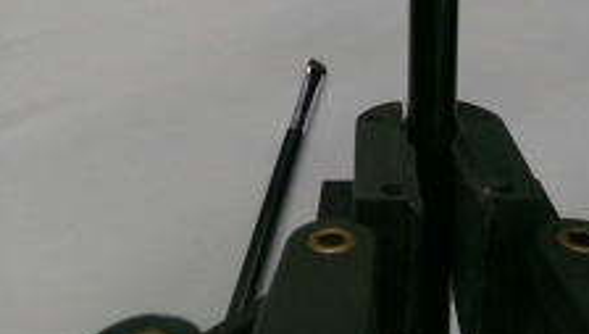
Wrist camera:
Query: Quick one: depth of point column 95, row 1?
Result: Estimated at 0.314 meters.
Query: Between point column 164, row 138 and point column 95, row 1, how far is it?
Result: They're about 0.119 meters apart.
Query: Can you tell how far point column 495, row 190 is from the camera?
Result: Somewhere near 0.075 meters.
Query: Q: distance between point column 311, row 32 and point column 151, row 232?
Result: They're about 0.133 meters apart.
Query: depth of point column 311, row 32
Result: Close to 0.287 meters.
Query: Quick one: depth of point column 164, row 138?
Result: Its depth is about 0.240 meters.
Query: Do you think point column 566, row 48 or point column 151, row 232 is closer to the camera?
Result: Point column 151, row 232 is the nearer one.
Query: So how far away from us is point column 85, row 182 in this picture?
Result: 0.227 meters.
